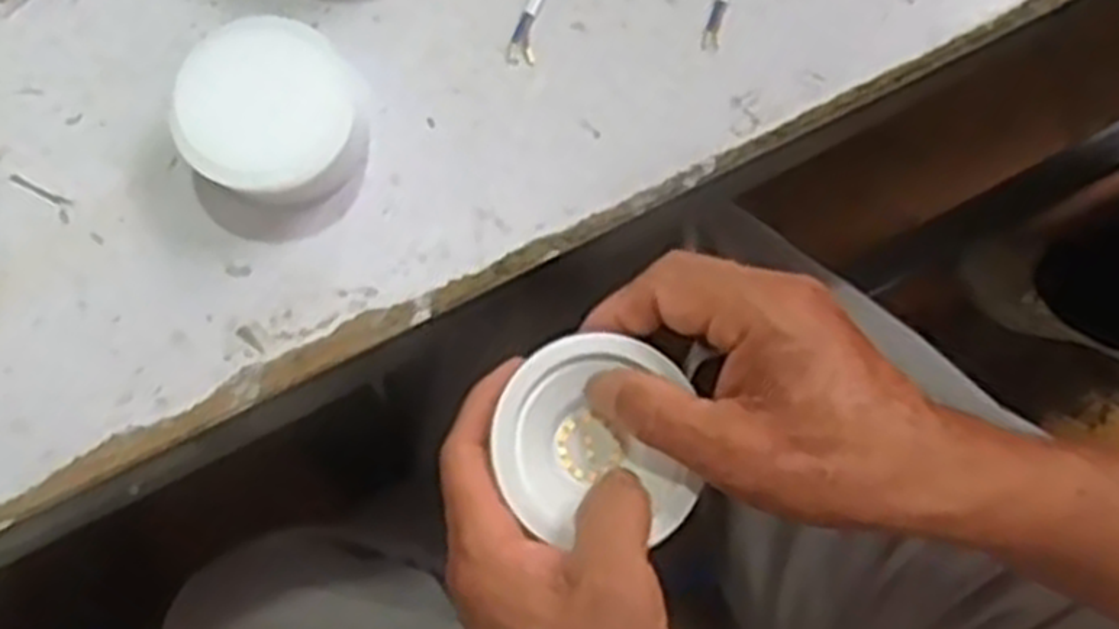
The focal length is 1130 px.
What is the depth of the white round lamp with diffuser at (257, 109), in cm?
40.5
